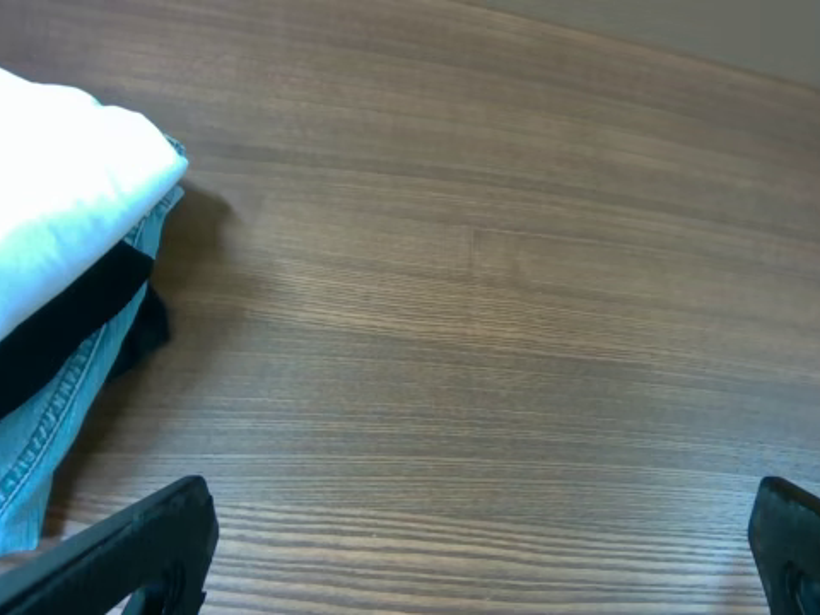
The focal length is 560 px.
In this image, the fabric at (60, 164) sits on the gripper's left.
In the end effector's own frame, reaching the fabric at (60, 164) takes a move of 19.5 cm left, 2.1 cm up and 18.4 cm forward.
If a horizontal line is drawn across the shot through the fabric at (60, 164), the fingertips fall below it.
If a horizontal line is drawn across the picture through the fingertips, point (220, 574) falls below it.
